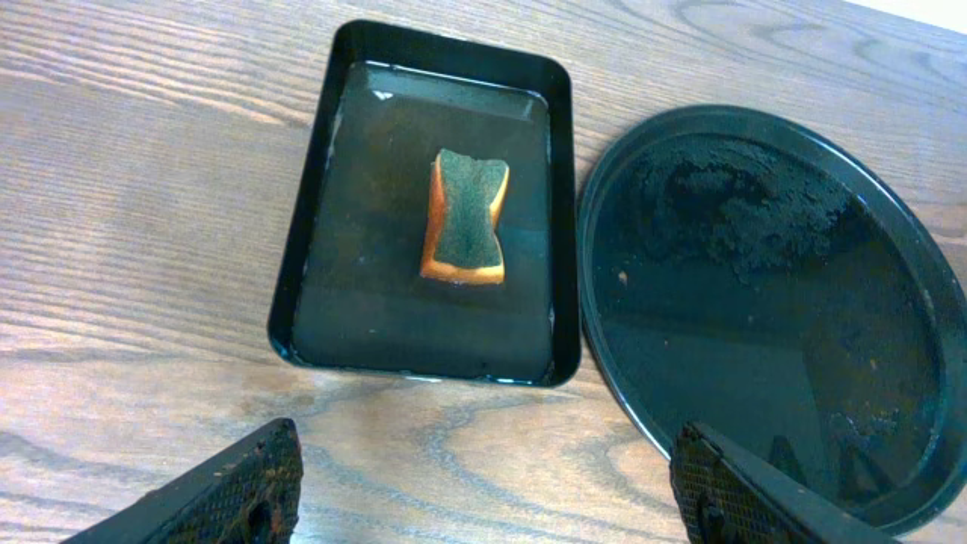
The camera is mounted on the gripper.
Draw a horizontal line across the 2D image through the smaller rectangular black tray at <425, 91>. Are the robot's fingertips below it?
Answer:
Yes.
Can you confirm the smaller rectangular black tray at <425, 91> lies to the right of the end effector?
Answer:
No.
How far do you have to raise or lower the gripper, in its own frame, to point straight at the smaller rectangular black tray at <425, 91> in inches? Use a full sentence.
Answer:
Seen from the wrist camera, the smaller rectangular black tray at <425, 91> sits off the gripper axis vertically, at 1.1 inches up.
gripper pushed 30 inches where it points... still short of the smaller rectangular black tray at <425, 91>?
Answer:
No.
